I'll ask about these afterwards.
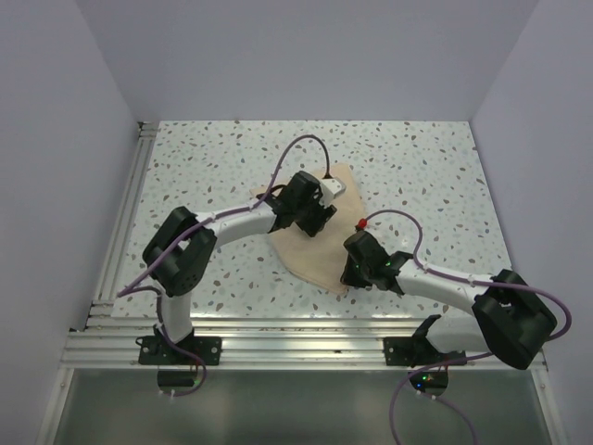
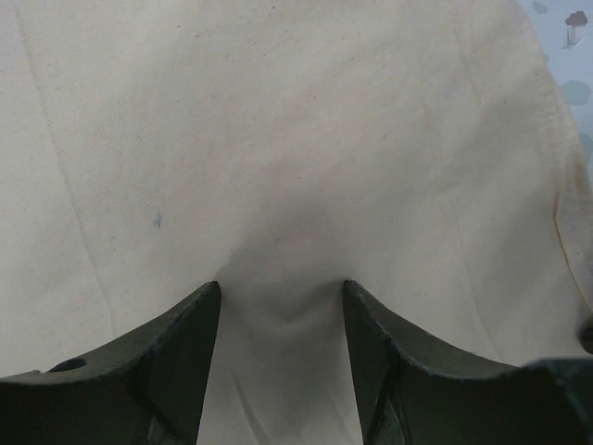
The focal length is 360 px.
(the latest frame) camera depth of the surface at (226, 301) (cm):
15.1
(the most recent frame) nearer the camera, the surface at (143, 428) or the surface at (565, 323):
surface at (143, 428)
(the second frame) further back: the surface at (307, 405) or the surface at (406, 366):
surface at (307, 405)
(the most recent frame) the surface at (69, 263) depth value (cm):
14.1
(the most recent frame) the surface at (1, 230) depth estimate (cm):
13.4
